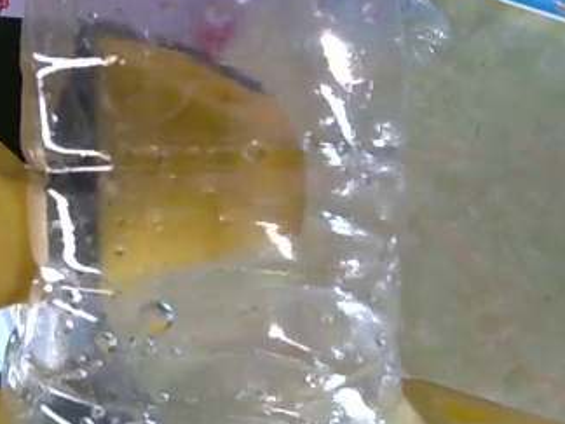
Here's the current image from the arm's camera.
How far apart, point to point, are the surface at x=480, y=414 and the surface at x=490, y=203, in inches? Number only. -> 17.3
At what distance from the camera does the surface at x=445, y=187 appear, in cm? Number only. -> 53.1
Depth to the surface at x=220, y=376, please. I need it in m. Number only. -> 0.069
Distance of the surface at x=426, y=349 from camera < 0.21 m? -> Nope
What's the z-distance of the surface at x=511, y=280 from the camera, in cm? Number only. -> 47.9
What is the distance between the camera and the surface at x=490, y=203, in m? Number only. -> 0.507
